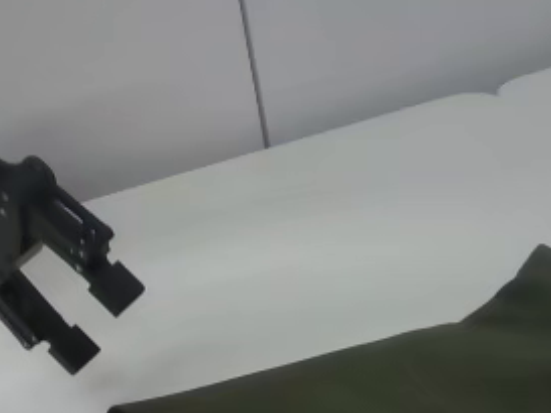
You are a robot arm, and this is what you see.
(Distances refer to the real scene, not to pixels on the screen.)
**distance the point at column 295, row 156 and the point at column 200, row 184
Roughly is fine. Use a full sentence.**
From the point at column 295, row 156 to the point at column 200, row 184 it is 7 centimeters.

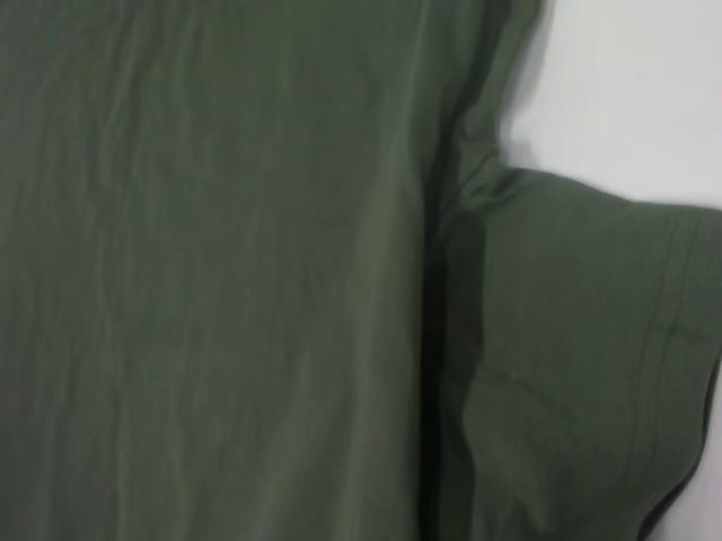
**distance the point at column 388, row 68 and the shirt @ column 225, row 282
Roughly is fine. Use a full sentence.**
From the point at column 388, row 68 to the shirt @ column 225, row 282 it is 12 centimeters.

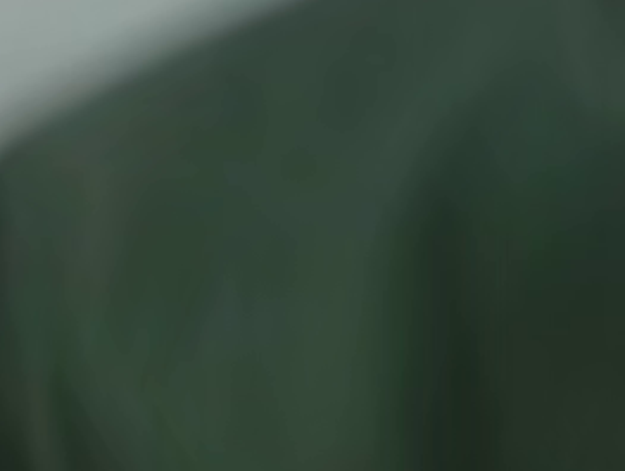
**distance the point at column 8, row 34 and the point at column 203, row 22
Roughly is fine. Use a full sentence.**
From the point at column 8, row 34 to the point at column 203, row 22 it is 5 centimeters.

